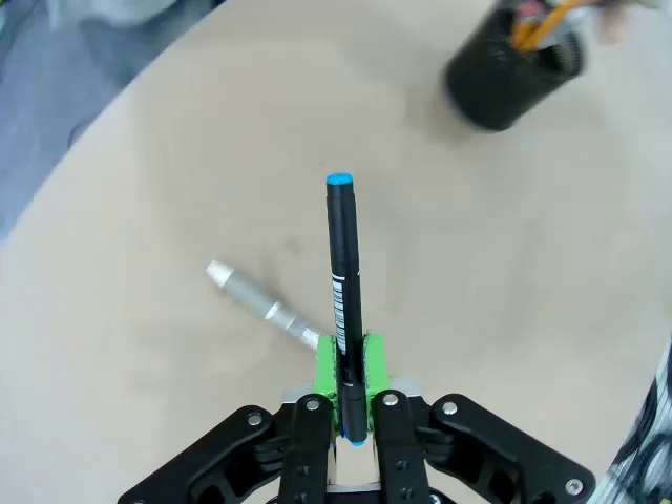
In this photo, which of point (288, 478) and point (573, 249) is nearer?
point (288, 478)

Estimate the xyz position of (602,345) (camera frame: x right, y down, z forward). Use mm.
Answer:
(259, 87, 298)

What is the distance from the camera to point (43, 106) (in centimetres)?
105.4

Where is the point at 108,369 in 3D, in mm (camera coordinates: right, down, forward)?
(-162, 81, 231)

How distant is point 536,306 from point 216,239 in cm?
25.9

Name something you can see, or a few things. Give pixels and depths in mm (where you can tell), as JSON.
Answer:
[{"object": "silver pen", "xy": [261, 301], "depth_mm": 246}, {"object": "pen holder", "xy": [502, 82], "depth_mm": 241}, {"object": "black pen", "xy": [343, 268]}]

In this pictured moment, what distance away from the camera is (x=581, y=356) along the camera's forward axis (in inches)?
11.50

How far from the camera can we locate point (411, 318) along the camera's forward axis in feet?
0.885

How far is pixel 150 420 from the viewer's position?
0.232 metres

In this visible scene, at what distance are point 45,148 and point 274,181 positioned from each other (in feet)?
4.305

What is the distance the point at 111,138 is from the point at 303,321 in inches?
7.98

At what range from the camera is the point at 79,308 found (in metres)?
0.232

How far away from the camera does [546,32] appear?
0.180m

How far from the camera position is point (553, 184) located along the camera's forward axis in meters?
0.304

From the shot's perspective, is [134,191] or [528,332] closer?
[134,191]

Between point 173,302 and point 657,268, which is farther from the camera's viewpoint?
point 657,268

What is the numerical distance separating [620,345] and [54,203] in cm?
52.8

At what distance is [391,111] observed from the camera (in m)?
0.285
